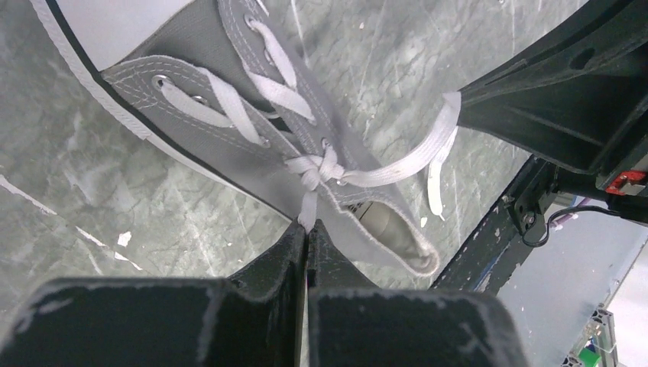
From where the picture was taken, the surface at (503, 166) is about 36.1 cm away.
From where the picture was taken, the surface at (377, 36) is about 23.6 cm away.
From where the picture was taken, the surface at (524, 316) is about 48.4 cm away.
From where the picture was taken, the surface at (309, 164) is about 15.6 cm away.
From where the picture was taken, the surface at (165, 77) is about 13.6 cm away.
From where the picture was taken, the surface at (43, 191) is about 15.9 cm away.
